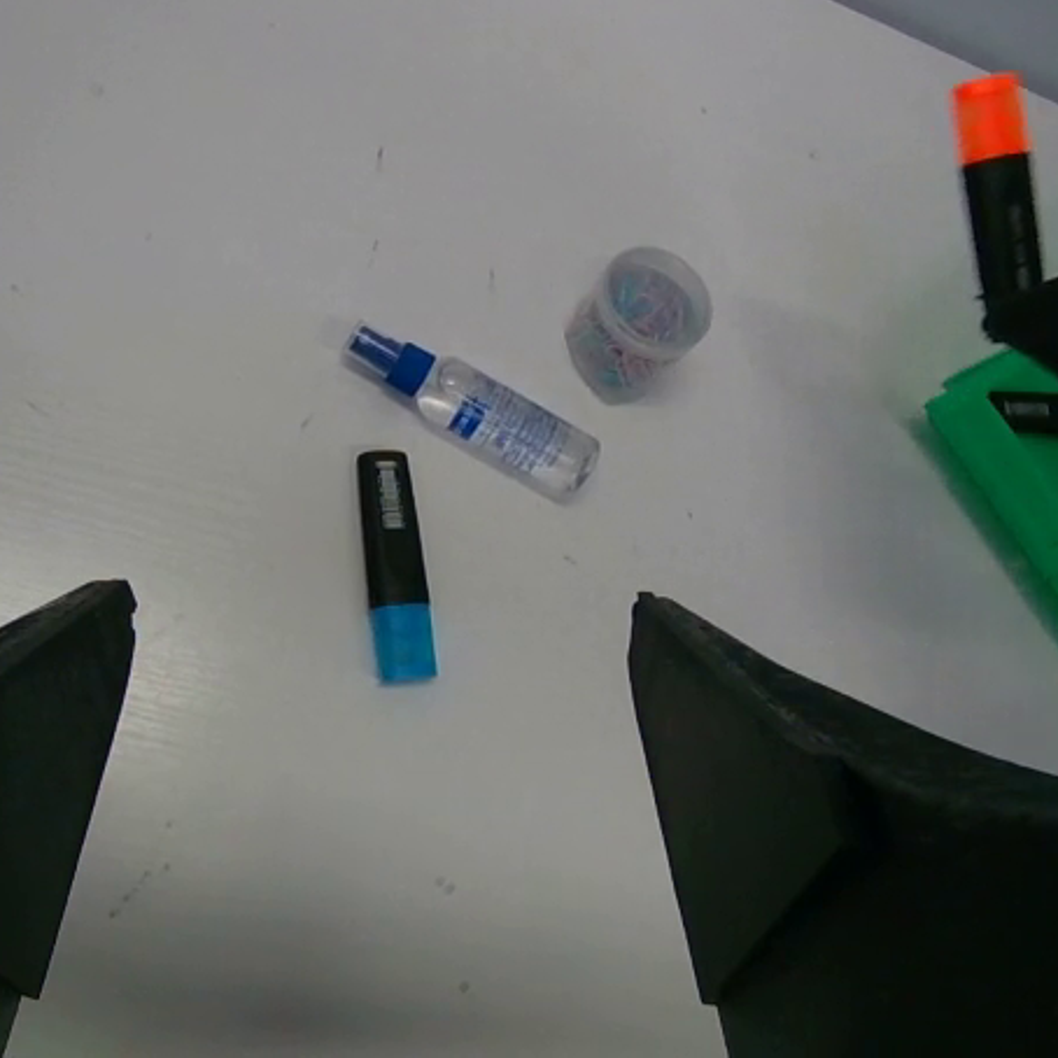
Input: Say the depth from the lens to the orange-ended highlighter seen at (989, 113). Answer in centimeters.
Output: 35.2 cm.
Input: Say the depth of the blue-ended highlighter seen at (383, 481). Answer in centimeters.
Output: 41.3 cm.
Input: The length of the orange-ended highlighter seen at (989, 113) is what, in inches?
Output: 3.4 in.
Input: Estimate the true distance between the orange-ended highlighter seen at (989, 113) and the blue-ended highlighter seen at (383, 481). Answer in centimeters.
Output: 28.3 cm.
